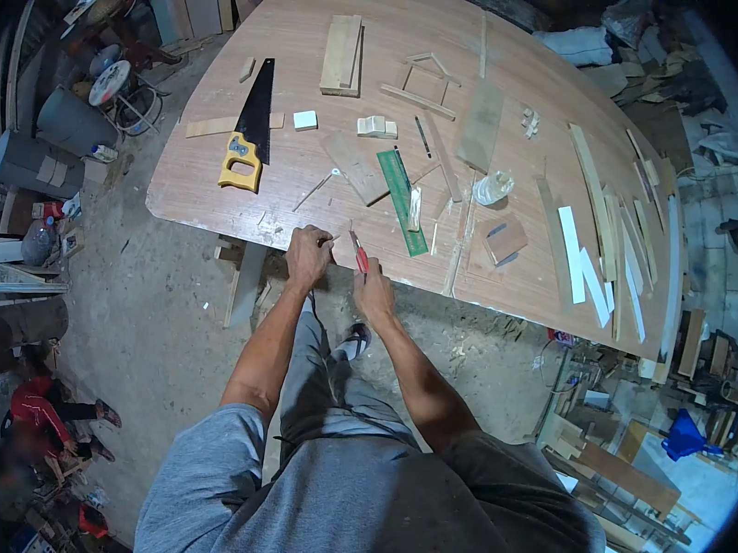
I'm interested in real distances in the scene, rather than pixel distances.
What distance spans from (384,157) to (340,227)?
0.647ft

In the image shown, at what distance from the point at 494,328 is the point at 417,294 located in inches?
20.72

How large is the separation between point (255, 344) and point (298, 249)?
20.4 centimetres

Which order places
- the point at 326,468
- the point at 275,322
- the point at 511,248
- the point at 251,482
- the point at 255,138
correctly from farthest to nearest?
the point at 511,248 > the point at 255,138 > the point at 275,322 > the point at 326,468 > the point at 251,482

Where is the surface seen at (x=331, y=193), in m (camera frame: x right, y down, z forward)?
(-0.082, -0.183, 0.604)

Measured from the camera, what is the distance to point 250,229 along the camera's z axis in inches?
22.71

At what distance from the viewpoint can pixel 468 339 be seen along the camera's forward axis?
1.472m

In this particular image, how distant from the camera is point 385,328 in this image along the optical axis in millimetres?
478

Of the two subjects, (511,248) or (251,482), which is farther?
(511,248)

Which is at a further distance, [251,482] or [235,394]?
[235,394]

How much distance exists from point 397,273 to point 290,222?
0.256m

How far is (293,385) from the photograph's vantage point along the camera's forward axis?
0.717m

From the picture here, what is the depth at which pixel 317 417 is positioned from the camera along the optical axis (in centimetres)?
57.6

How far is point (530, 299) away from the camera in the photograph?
0.689 metres

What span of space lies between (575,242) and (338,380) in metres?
0.990

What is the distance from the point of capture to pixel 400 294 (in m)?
1.366

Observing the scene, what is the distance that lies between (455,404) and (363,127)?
0.597m

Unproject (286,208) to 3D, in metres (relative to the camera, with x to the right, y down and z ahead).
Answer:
(-0.177, -0.150, 0.589)

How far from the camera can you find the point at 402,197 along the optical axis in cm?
62.0

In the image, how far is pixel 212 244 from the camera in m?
1.263

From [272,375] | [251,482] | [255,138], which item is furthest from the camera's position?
[255,138]

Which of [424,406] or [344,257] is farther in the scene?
[344,257]

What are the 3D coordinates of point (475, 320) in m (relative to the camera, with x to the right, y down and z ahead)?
(0.586, 0.240, 1.474)
